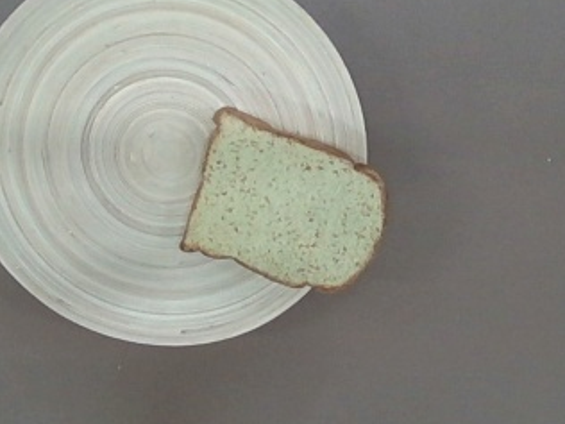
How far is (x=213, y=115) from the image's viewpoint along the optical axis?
0.525 metres

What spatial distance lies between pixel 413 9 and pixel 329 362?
304 millimetres

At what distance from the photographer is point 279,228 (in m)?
0.521

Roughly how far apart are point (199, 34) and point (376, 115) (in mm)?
153

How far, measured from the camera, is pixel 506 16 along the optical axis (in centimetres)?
53.4

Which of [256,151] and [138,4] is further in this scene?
[256,151]

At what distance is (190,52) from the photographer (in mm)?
503

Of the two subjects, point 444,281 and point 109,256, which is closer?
point 109,256

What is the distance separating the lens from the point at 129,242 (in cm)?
54.8

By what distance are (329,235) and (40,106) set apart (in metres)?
0.235

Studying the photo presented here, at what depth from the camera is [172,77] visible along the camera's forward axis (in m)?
0.511

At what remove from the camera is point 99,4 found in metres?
0.474

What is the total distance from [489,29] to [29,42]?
33.8cm

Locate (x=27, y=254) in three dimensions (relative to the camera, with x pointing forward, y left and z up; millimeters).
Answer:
(525, 199, -33)

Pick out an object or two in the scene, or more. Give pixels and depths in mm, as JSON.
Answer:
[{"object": "plate", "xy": [99, 127], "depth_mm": 520}]

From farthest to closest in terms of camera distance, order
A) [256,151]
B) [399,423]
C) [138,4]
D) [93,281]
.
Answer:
[399,423], [93,281], [256,151], [138,4]

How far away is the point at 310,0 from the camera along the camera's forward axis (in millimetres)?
516

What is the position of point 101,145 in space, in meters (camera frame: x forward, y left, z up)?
(0.524, 0.140, 0.051)
